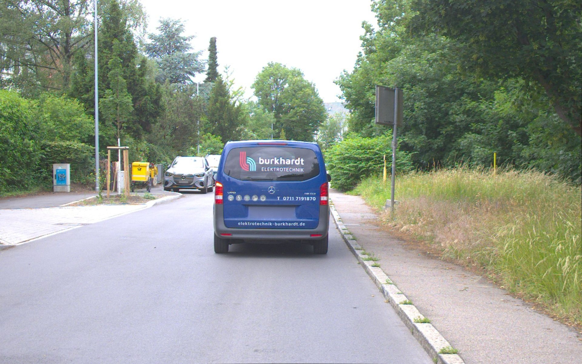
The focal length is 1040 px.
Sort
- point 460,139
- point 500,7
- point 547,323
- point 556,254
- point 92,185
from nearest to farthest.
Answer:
point 547,323 < point 556,254 < point 500,7 < point 92,185 < point 460,139

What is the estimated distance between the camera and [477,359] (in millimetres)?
7613

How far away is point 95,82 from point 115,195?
1083 cm

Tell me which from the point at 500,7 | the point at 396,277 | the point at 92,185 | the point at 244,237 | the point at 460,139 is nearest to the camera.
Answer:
the point at 396,277

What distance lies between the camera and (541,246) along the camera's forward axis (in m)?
11.3

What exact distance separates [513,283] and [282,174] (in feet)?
15.1

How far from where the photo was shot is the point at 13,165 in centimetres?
3697

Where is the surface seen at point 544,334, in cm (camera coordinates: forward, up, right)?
(892, -133, 219)

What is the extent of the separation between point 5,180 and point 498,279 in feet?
85.1

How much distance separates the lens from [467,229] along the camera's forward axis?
16296mm

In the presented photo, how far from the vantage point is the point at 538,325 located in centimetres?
955

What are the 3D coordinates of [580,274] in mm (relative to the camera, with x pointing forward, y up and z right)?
(10580, -967, 2970)

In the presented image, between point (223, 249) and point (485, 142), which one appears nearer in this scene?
point (223, 249)

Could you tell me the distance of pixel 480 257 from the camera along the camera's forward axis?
587 inches

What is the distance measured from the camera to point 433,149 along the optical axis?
49.8 meters

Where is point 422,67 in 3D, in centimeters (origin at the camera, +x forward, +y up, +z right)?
(5043, 536, 646)

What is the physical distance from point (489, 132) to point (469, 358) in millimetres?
42435

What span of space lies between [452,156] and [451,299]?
39.0 m

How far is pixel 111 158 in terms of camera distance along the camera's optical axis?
43049mm

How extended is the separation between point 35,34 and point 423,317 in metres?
43.3

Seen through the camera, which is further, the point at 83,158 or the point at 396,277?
the point at 83,158

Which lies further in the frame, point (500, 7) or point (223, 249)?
point (500, 7)

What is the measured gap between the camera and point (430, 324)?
908 centimetres
